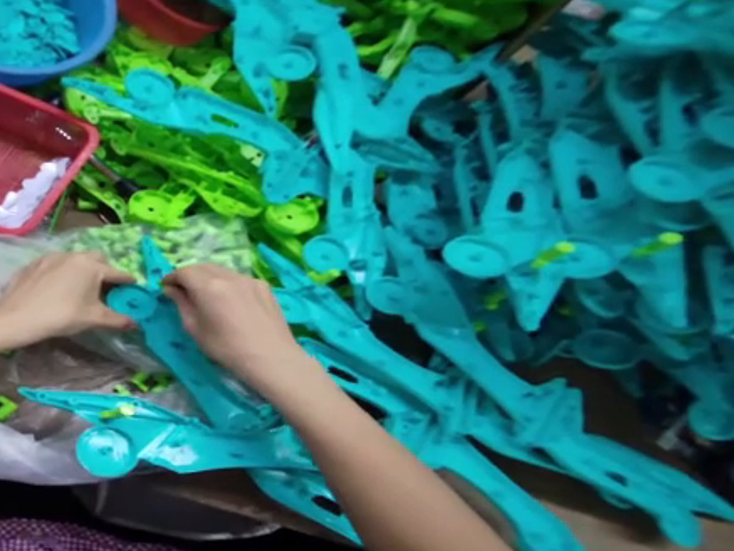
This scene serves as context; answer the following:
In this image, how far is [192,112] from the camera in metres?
0.465

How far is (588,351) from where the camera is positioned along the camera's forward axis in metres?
0.596

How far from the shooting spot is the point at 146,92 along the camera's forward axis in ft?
1.442

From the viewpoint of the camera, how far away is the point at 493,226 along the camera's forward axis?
0.500 m

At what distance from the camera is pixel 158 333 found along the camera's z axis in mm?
409

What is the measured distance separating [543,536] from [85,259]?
442 millimetres

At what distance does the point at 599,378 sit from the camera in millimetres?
673

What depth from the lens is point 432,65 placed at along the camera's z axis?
67.8 centimetres

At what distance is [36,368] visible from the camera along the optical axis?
0.367 m

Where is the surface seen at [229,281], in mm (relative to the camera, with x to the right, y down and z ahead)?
(-80, 3, 362)

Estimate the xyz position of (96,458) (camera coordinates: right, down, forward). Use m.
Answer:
(-0.157, 0.160, 0.307)

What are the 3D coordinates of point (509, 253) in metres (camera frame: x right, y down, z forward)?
(0.089, -0.018, 0.486)

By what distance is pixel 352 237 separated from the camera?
1.777ft
